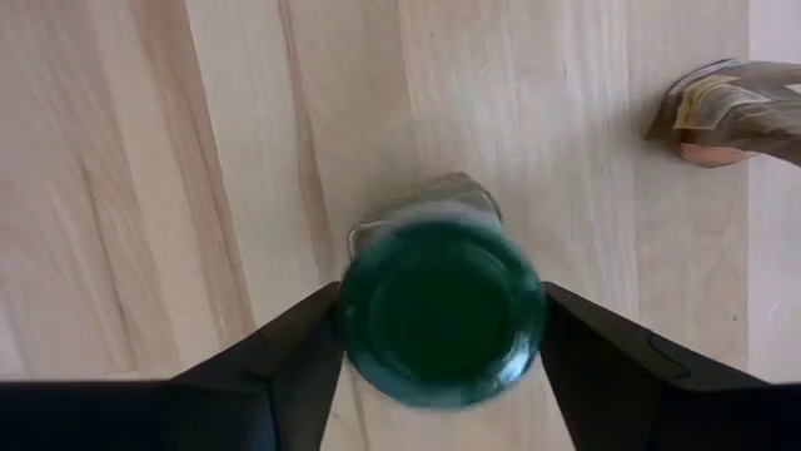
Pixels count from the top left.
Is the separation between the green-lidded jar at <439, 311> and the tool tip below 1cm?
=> nope
